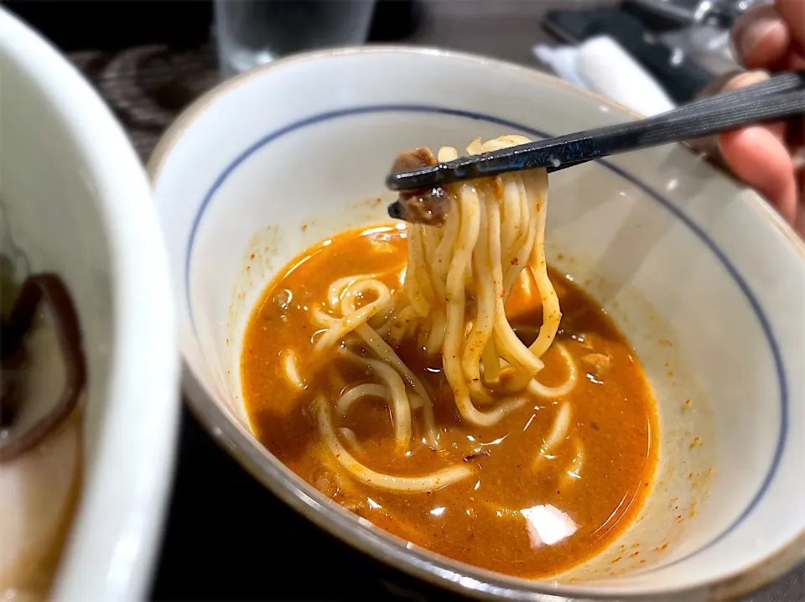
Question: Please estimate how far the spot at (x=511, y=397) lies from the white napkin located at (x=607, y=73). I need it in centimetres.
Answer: About 14.7cm

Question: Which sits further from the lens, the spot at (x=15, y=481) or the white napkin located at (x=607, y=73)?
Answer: The white napkin located at (x=607, y=73)

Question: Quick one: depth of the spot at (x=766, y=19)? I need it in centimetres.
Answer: About 29.4cm

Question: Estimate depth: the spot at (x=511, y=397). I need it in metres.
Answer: About 0.260m

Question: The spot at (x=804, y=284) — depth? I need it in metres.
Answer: About 0.231m

